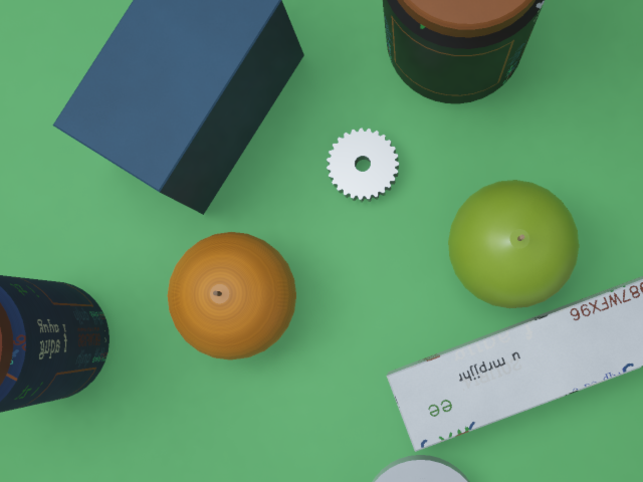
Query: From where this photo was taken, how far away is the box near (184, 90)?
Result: 0.445m
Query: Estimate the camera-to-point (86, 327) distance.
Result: 0.495m
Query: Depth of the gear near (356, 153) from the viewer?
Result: 0.516m
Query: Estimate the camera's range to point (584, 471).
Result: 0.499m
